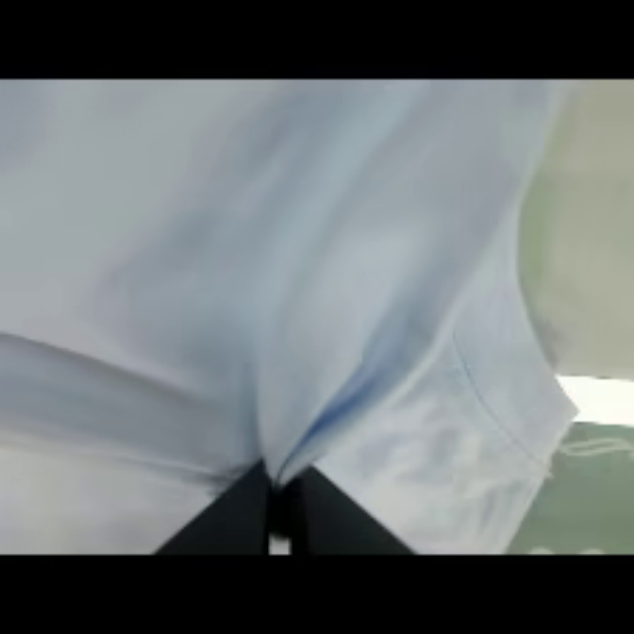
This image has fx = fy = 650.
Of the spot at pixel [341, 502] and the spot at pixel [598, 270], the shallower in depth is the spot at pixel [341, 502].
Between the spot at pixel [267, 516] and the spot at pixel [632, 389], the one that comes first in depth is the spot at pixel [267, 516].
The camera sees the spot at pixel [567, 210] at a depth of 192 millimetres.
